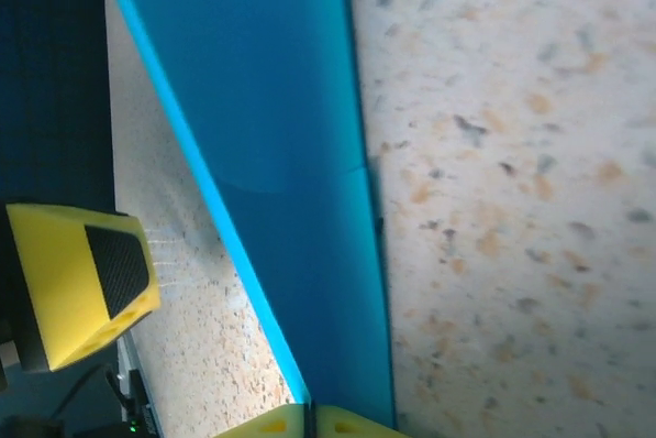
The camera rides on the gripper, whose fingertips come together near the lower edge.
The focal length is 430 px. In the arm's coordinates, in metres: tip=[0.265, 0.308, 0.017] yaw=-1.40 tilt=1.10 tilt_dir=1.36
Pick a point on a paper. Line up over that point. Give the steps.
Paper: pixel (293, 165)
Going straight down, the gripper lands at: (357, 416)
Gap right in the picture ~ -0.004 m
Gap up in the picture ~ 0.057 m
Picture right, in the arm's axes = (cos(yaw), sin(yaw)) = (cos(-1.40), sin(-1.40)) = (0.170, -0.985)
Picture up, in the arm's axes = (-sin(yaw), cos(yaw)) = (0.985, 0.170)
Move = gap right * picture right + gap up * picture up = -0.004 * (0.170, -0.985) + 0.057 * (0.985, 0.170) = (0.055, 0.014) m
New position = tip + move = (0.265, 0.308) + (0.055, 0.014) = (0.320, 0.322) m
Distance to move = sqrt(0.055**2 + 0.014**2) = 0.057 m
Lined up to begin with (within 0.02 m)? 0.057 >= 0.02, so no
